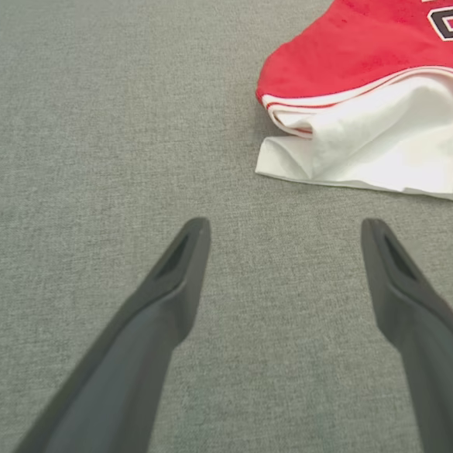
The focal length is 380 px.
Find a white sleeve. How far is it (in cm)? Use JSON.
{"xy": [390, 144], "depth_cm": 21.6}
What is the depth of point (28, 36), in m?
0.297
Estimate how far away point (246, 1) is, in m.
0.342
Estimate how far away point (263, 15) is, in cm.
32.4
